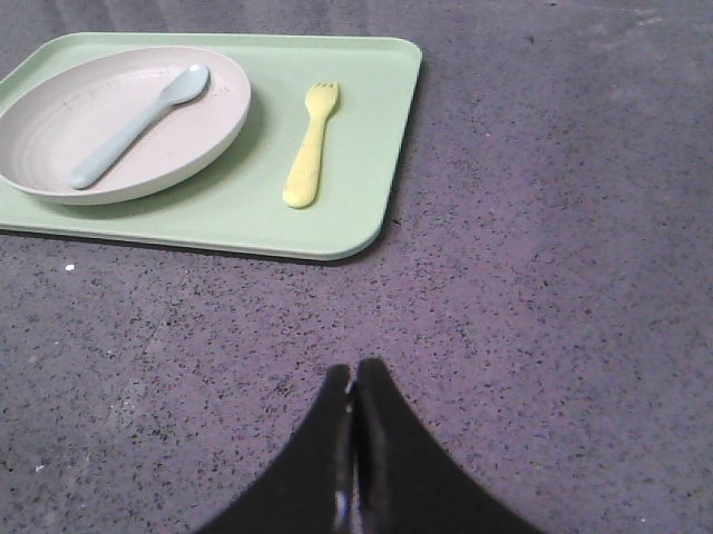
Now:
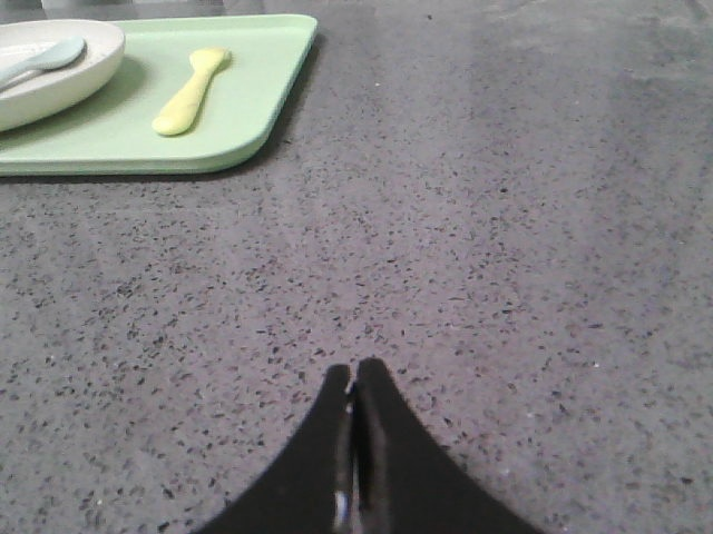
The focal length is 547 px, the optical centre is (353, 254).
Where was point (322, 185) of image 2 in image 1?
[429, 283]
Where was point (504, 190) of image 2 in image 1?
[587, 311]
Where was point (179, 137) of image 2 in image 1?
[304, 210]
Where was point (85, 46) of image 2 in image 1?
[209, 76]
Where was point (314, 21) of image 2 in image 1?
[419, 51]
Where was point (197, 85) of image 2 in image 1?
[315, 142]
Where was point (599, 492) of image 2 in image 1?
out of view
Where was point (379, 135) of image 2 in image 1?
[478, 222]
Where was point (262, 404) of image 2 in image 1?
hidden
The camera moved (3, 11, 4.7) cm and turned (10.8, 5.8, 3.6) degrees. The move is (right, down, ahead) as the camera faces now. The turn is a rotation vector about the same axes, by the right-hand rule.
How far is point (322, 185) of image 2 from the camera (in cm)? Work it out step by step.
Match in image 1: (429, 283)
Lens distortion: small
Without the rotation = (429, 283) rotated by (-10.8, -5.8, -3.6) degrees = (379, 385)
Shift in y = 385 - 185 = 200 px
Pixels from centre = 385 - 254 = 131 px
Depth = (focal length * move down - pixels from centre * move ahead) / shift = (547 * 11 - 131 * 4.7) / 200 = (6017 - 615.7) / 200 = 5401.3 / 200 = 27.0 cm
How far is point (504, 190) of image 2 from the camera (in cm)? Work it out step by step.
Match in image 1: (587, 311)
Lens distortion: small
Without the rotation = (587, 311) rotated by (-10.8, -5.8, -3.6) degrees = (537, 401)
Shift in y = 401 - 190 = 211 px
Pixels from centre = 401 - 254 = 147 px
Depth = (focal length * move down - pixels from centre * move ahead) / shift = (547 * 11 - 147 * 4.7) / 211 = (6017 - 690.9) / 211 = 5326.1 / 211 = 25.2 cm
